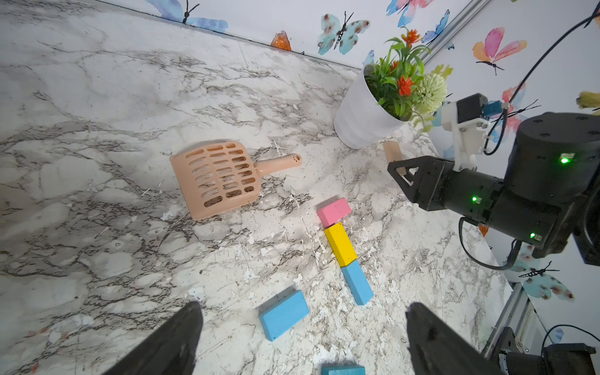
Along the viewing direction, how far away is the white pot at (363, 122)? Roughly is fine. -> Around 39 centimetres.
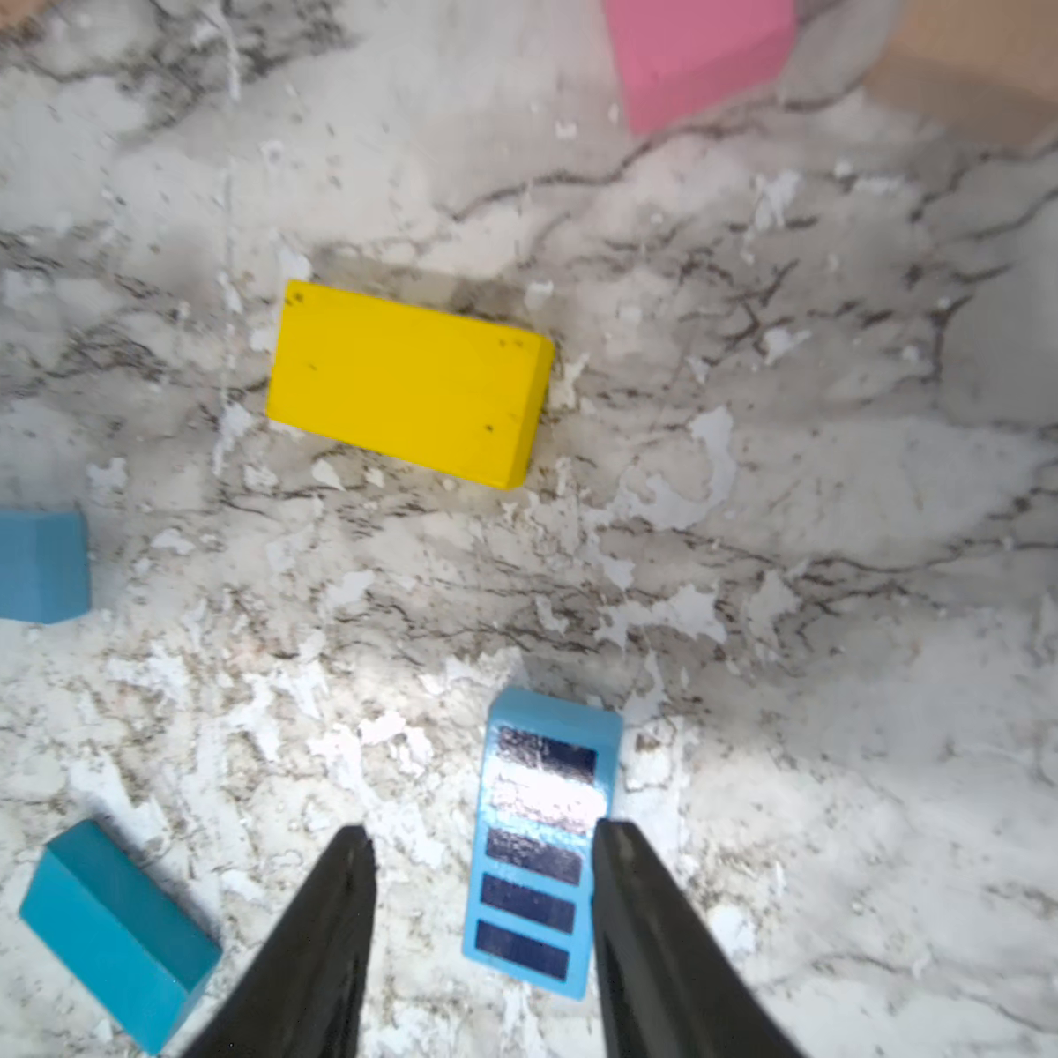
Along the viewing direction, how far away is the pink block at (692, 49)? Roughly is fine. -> Around 10 centimetres.
